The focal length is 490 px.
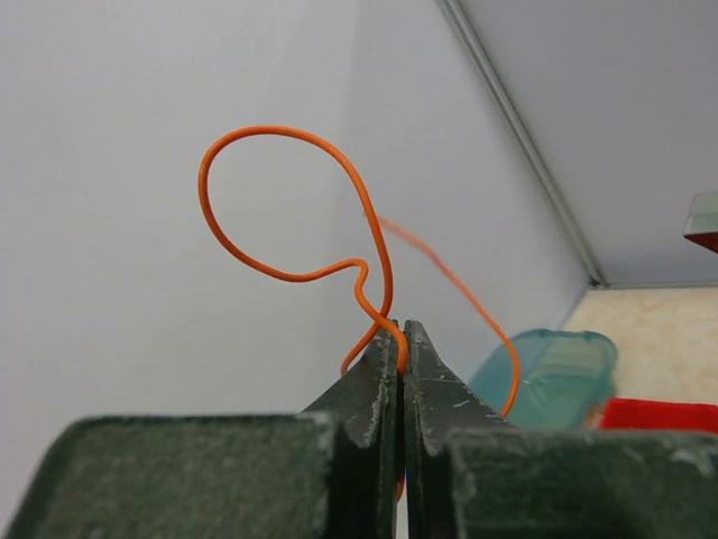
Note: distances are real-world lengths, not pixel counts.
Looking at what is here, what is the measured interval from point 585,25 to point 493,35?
0.615 ft

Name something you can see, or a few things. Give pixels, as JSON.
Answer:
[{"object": "wire", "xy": [277, 134]}]

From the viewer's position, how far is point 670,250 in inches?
36.24

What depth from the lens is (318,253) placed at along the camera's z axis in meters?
0.765

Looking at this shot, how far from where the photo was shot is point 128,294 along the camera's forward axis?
63.1 cm

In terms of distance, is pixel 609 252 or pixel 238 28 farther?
pixel 609 252

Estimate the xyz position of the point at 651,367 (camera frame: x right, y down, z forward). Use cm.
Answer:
(49.1, 16.5, 76.9)

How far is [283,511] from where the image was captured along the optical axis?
0.100 feet

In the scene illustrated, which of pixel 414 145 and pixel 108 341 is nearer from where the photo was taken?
pixel 108 341

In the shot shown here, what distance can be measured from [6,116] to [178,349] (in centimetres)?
33.1

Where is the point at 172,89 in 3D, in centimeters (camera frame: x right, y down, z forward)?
(-24.8, -24.0, 66.7)

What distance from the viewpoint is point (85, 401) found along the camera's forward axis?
0.602 m

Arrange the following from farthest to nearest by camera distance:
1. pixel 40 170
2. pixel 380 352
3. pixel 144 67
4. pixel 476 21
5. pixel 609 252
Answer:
pixel 609 252 > pixel 476 21 > pixel 144 67 > pixel 40 170 > pixel 380 352

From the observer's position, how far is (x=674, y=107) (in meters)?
0.757

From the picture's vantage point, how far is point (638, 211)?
91.8 cm

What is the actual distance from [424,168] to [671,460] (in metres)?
0.877

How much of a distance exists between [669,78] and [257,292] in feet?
2.401

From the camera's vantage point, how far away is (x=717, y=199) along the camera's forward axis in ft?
0.706
